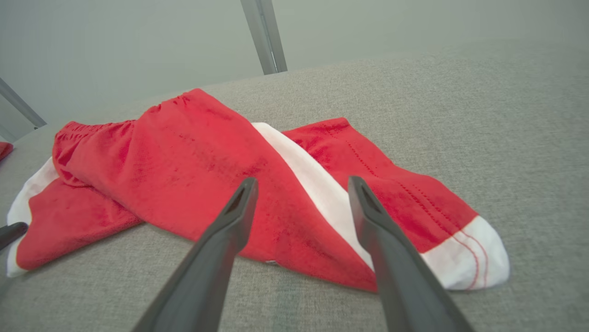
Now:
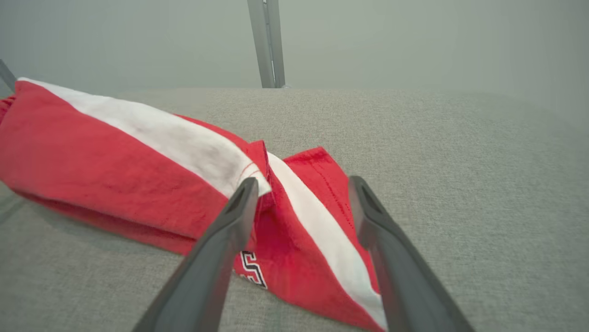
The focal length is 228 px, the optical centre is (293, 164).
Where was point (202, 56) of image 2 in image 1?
[202, 57]
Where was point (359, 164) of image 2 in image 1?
[377, 126]
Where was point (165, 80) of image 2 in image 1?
[171, 88]
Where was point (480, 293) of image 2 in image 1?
[528, 231]
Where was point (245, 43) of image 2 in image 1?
[242, 35]
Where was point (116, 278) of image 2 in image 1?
[155, 265]
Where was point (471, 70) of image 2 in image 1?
[480, 22]
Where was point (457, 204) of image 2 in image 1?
[488, 149]
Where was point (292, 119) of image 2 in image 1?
[301, 95]
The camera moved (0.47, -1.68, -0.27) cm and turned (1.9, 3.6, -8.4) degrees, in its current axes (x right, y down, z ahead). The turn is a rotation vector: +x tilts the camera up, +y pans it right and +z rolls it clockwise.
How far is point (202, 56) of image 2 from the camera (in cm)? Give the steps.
In image 1: (202, 57)
Lens distortion: small
Corrected for the turn = (202, 57) rotated by (-1.9, -3.6, 8.4) degrees = (203, 50)
Parallax in y = 50 - 56 = -6 px, too small to triangulate
Estimated depth: about 65.4 cm
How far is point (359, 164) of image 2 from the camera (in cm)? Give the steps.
In image 1: (377, 126)
Lens distortion: small
Corrected for the turn = (377, 126) rotated by (-1.9, -3.6, 8.4) degrees = (365, 146)
Parallax in y = 146 - 164 = -18 px
Pixels from centre = 146 - 164 = -18 px
Depth = (focal length * move down - pixels from centre * move ahead) / parallax = (228 * (-1.68) - (-18) * (-0.27)) / (-18) = (-383.04 - 4.86) / (-18) = -387.9 / (-18) = 21.5 cm
